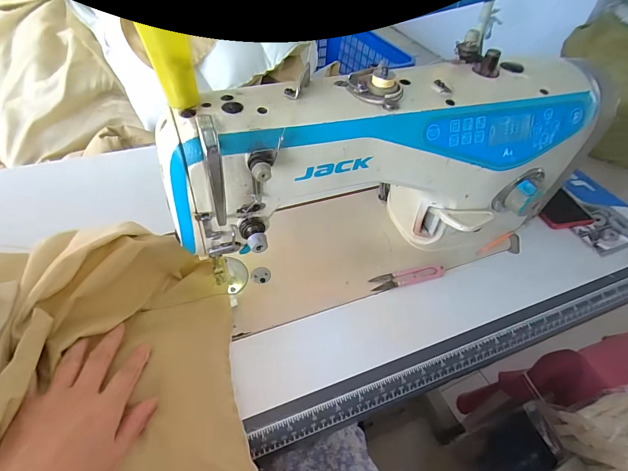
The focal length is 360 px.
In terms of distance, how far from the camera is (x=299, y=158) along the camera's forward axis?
307 mm

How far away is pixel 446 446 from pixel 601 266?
0.676m

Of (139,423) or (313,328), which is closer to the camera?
(139,423)

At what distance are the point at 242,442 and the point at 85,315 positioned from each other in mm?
189

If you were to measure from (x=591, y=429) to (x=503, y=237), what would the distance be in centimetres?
32.3

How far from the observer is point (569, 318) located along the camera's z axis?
46.1 cm

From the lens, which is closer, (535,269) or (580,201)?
(535,269)

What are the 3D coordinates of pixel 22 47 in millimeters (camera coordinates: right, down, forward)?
(-573, -368, 682)

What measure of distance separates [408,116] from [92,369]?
345 mm

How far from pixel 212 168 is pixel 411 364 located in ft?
0.949

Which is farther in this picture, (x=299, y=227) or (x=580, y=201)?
(x=580, y=201)

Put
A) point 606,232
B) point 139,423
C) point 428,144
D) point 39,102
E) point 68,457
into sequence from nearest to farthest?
point 68,457
point 139,423
point 428,144
point 606,232
point 39,102

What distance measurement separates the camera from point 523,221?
53.8 centimetres

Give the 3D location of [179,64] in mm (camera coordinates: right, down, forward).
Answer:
(-101, -129, 265)

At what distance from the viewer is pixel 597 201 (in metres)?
0.622

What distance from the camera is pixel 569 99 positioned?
375 mm

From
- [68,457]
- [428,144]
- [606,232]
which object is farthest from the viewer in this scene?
[606,232]

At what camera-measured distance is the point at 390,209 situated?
550 millimetres

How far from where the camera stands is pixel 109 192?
657 millimetres

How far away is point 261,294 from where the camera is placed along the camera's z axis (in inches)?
17.00

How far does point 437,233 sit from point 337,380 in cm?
23.2

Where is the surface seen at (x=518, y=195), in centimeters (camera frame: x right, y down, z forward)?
(23.6, -4.6, 42.2)

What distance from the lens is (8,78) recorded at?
0.662 meters
